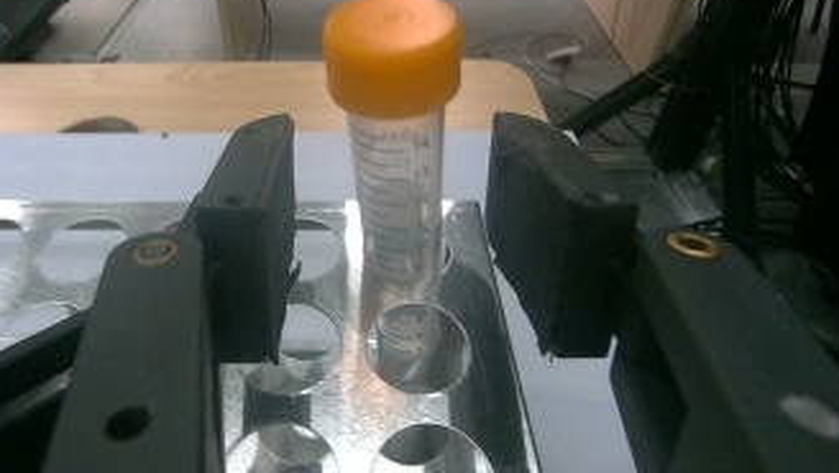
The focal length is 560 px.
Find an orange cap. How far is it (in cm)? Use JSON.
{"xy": [392, 31], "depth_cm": 8.1}
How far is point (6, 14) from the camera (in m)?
1.49
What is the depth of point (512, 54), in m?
1.73
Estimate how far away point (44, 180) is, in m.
0.25
